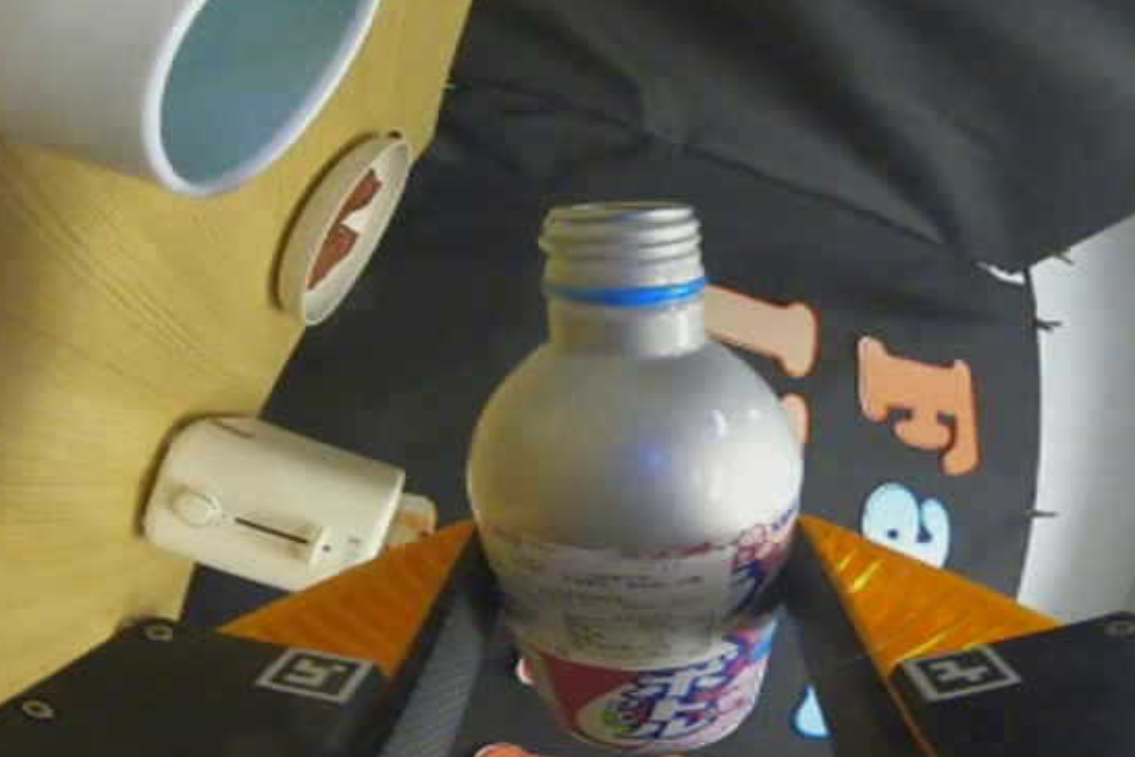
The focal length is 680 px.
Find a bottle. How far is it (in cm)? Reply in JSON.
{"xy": [637, 450], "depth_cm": 10.2}
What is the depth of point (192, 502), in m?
0.36
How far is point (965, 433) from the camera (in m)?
0.99
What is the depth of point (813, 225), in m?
1.02
